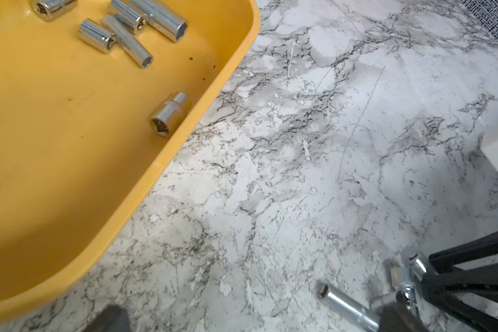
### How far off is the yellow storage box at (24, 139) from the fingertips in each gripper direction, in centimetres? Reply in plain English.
The gripper-frame move from the fingertips to the yellow storage box at (24, 139) is 12.5 cm left, 0.4 cm up and 9.8 cm forward.

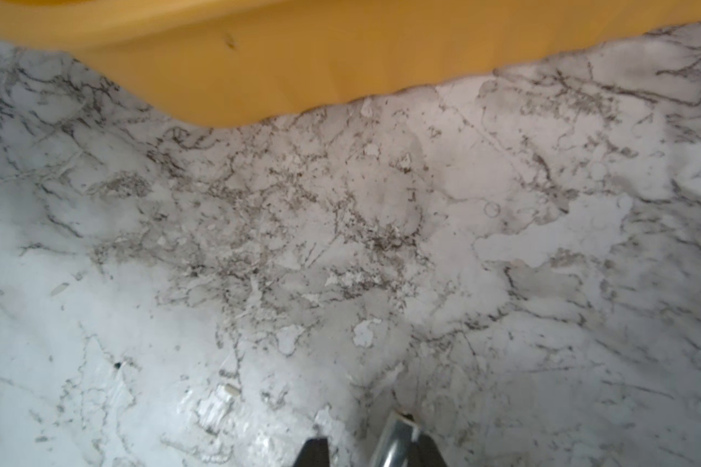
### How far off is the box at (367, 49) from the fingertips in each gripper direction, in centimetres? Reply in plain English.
The gripper-frame move from the fingertips to the box at (367, 49) is 0.1 cm left, 8.9 cm up and 4.2 cm forward.

